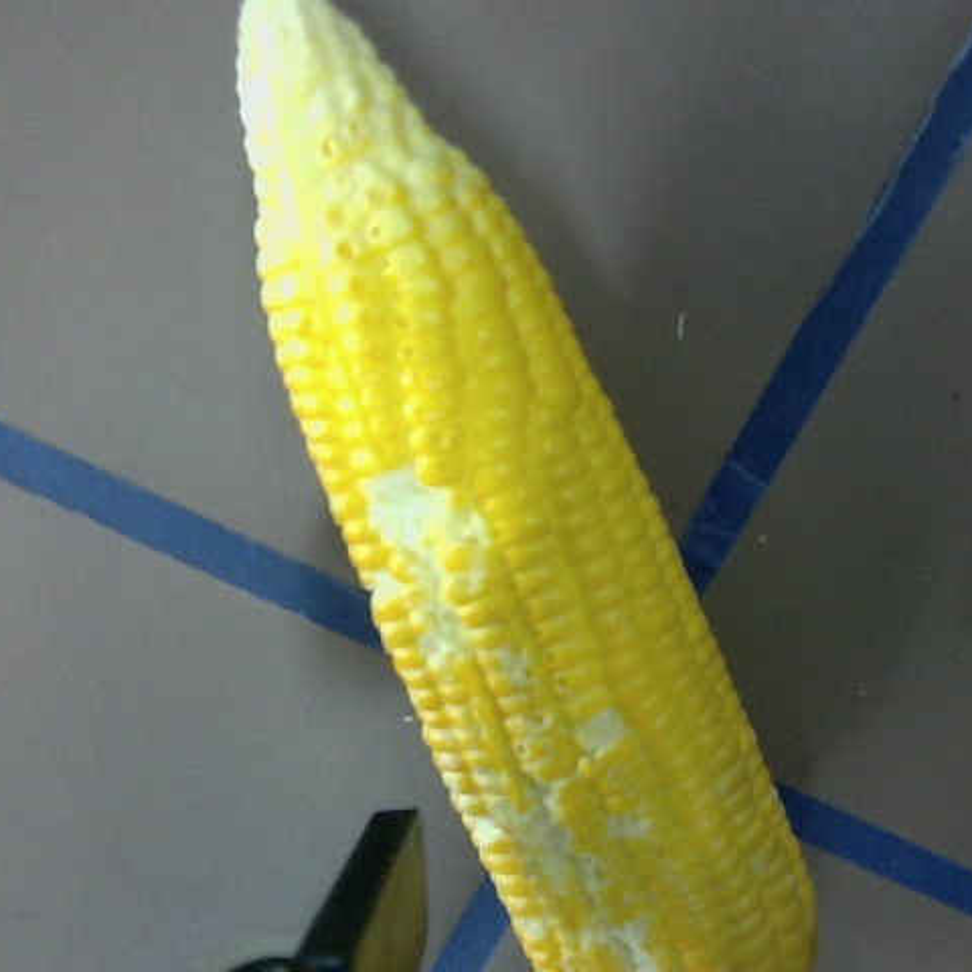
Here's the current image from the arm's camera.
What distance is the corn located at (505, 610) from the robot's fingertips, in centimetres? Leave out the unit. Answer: 5.2
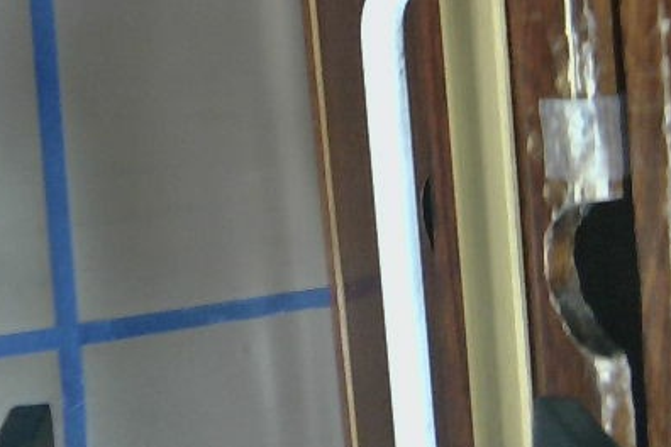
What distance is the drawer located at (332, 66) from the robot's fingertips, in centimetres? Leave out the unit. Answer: 21.5
